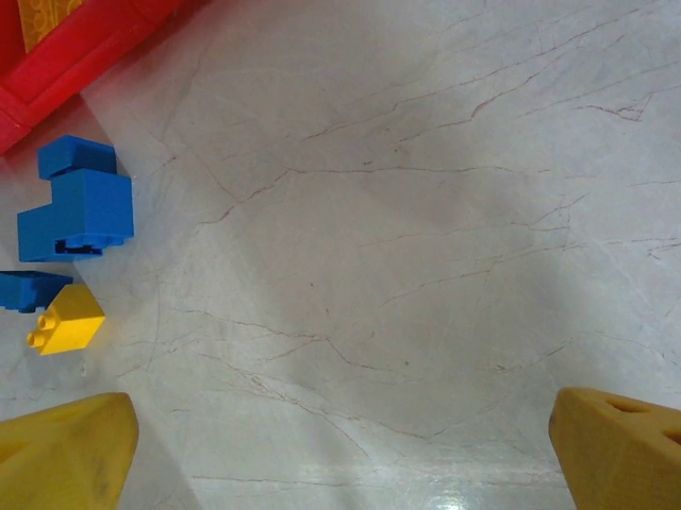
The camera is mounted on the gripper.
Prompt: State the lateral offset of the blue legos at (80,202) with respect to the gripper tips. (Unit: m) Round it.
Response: 0.15 m left

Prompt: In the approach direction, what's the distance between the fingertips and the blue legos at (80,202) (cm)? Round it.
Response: 16 cm

